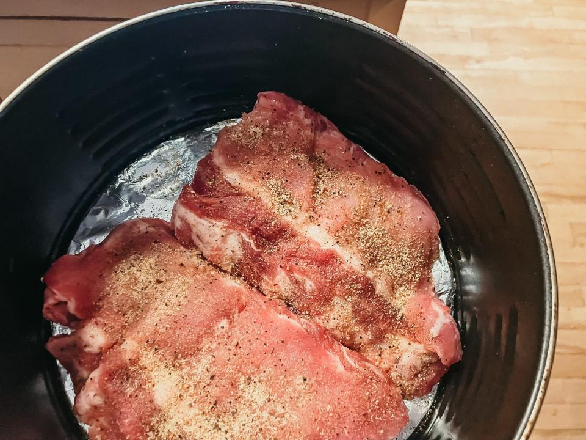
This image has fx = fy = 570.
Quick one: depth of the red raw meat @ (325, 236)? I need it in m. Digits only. 0.286
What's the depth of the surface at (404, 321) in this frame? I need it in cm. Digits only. 28.4
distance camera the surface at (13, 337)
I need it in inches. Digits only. 11.1
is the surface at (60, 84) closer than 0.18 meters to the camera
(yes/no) no
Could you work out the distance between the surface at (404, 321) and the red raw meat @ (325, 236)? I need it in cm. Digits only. 5.7
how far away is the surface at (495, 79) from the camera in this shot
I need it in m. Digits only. 0.380
